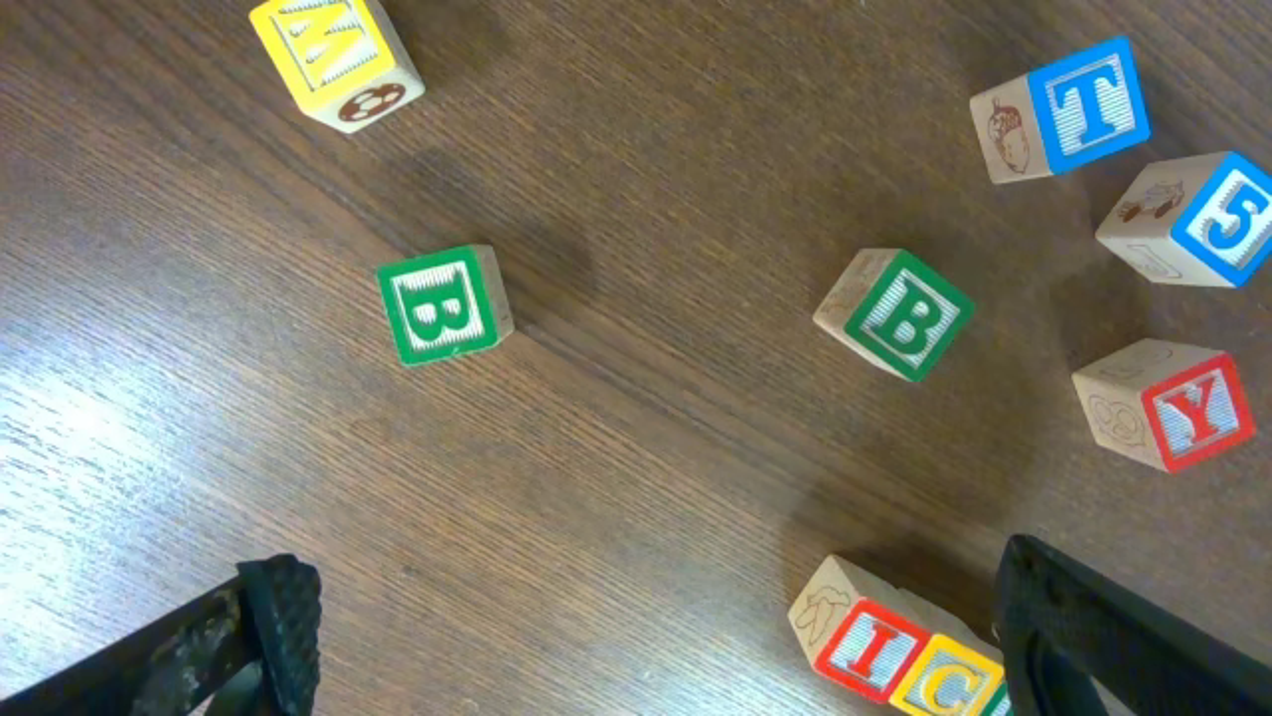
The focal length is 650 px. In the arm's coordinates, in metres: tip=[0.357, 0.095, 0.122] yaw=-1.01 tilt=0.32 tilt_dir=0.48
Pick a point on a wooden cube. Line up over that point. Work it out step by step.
Wooden cube: pixel (1159, 394)
Where the gripper would land: (623, 404)
Gap right in the picture ≈ 0.167 m
Gap up in the picture ≈ 0.010 m
Picture right, in the arm's axes = (cos(yaw), sin(yaw)) = (cos(-1.01), sin(-1.01)) = (0.532, -0.847)
Picture up, in the arm's axes = (-sin(yaw), cos(yaw)) = (0.847, 0.532)
Move = gap right · picture right + gap up · picture up = 0.167 · (0.532, -0.847) + 0.010 · (0.847, 0.532) = (0.097, -0.136) m
Goal = tip + move = (0.357, 0.095) + (0.097, -0.136) = (0.454, -0.041) m
Distance to move = √(0.097² + (-0.136)²) = 0.167 m
Lined up already (within 0.02 m)? 0.167 ≥ 0.02, so no
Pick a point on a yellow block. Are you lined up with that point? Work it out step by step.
Yellow block: pixel (947, 687)
Where the gripper would land: (623, 404)
Gap right in the picture ≈ 0.108 m
Gap up in the picture ≈ -0.090 m
Picture right, in the arm's axes = (cos(yaw), sin(yaw)) = (cos(-1.01), sin(-1.01)) = (0.532, -0.847)
Picture up, in the arm's axes = (-sin(yaw), cos(yaw)) = (0.847, 0.532)
Move = gap right · picture right + gap up · picture up = 0.108 · (0.532, -0.847) + (-0.090) · (0.847, 0.532) = (-0.019, -0.139) m
Goal = tip + move = (0.357, 0.095) + (-0.019, -0.139) = (0.338, -0.044) m
Distance to move = √((-0.019)² + (-0.139)²) = 0.140 m
Lined up (within 0.02 m)? 0.140 ≥ 0.02, so no
